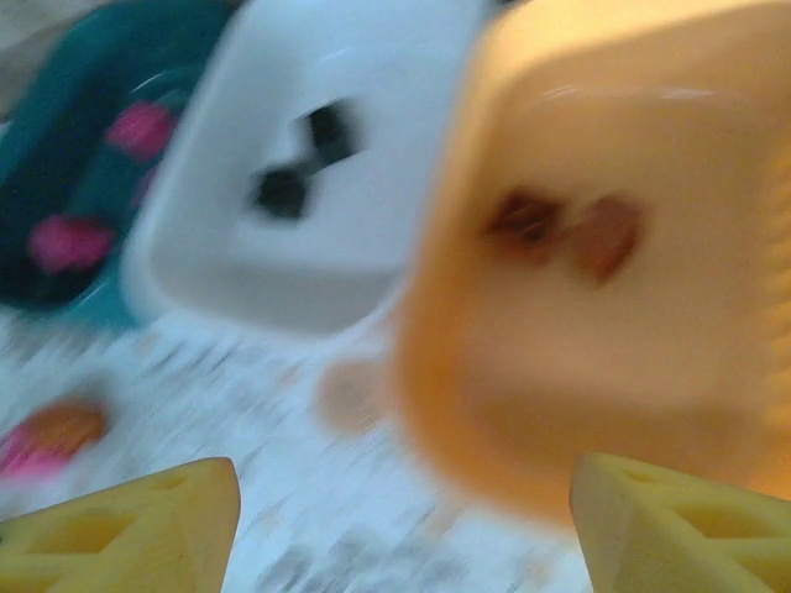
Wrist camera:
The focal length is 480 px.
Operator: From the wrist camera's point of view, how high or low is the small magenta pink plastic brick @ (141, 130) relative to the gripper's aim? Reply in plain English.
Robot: In the eye-in-hand camera, the up/down gap between the gripper's aim and the small magenta pink plastic brick @ (141, 130) is 32 mm up.
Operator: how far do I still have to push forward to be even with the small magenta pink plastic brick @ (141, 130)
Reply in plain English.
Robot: The remaining forward travel before the fingers are even with the small magenta pink plastic brick @ (141, 130) is 315 mm.
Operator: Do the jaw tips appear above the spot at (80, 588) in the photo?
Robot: Yes.
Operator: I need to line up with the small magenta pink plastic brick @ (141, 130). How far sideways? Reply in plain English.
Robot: The lateral offset of the small magenta pink plastic brick @ (141, 130) from the gripper fingertips is 194 mm left.
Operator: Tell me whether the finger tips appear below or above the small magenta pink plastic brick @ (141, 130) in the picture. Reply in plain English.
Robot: In the picture, the finger tips are below the small magenta pink plastic brick @ (141, 130).
